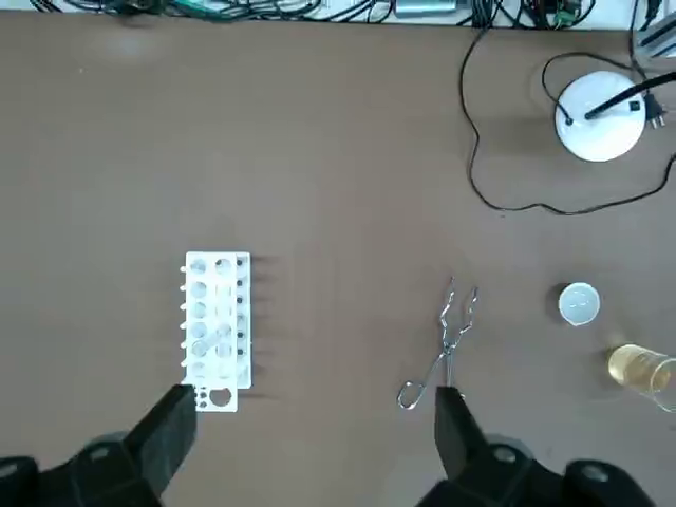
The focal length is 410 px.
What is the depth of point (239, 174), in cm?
65.2
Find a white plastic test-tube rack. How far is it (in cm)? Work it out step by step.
Location: (218, 331)
Opposite edges: (216, 251), (216, 411)
Size in the image = 411 - 251 = 160 px
True size ≈ 22.3 cm
Depth = focal length · true size / size in the image = 410 · 22.3 / 160 = 57.1 cm
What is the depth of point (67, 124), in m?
0.647
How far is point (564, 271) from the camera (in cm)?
66.3
